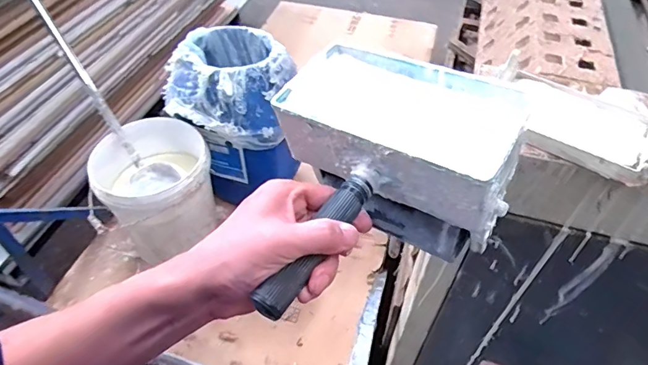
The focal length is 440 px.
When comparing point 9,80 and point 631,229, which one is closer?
point 631,229

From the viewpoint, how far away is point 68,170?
171.0 centimetres

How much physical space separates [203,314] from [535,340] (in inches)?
25.64

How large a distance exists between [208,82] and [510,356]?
962 millimetres

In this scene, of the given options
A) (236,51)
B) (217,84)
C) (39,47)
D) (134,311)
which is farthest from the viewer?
(39,47)

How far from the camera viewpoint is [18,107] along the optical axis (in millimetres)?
1471

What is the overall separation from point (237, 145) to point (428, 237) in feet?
3.109

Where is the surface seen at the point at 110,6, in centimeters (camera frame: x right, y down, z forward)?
(-84.6, -69.9, 173.9)

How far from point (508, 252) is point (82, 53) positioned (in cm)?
163.9

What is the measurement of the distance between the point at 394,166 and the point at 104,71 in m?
1.724

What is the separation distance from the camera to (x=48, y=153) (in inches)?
60.44

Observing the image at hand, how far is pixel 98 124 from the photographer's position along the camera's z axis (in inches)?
64.74

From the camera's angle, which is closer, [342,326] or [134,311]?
[134,311]

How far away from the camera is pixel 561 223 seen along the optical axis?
54.9 centimetres

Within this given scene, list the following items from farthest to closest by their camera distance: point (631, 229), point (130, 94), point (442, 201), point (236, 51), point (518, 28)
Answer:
1. point (130, 94)
2. point (236, 51)
3. point (518, 28)
4. point (631, 229)
5. point (442, 201)

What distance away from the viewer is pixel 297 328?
1.247 meters

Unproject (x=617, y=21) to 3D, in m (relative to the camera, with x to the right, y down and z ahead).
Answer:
(0.865, -0.475, 1.291)

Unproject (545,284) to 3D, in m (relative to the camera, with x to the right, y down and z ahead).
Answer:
(0.323, 0.149, 0.637)

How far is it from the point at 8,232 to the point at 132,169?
55.6cm

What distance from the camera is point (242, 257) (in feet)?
0.931

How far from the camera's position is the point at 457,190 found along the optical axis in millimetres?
308

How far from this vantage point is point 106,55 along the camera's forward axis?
1.715m

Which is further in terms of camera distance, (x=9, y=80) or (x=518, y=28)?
(x=9, y=80)
